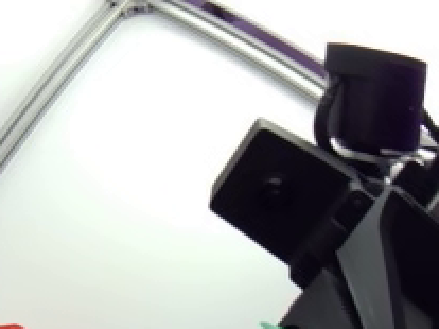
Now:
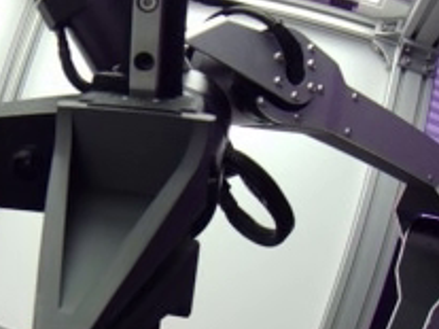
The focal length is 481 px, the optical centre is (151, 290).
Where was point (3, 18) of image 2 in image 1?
[77, 14]
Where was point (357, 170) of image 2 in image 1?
hidden
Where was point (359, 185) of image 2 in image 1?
hidden
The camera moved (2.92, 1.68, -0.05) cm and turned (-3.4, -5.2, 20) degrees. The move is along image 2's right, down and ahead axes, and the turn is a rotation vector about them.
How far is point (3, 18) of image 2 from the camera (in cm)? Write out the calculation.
In image 1: (77, 14)
Lens distortion: too large to triangulate
Depth by eye ≈ 80.6 cm
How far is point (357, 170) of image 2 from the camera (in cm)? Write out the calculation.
In image 1: hidden, so can't triangulate
Depth by eye ≈ 74.7 cm
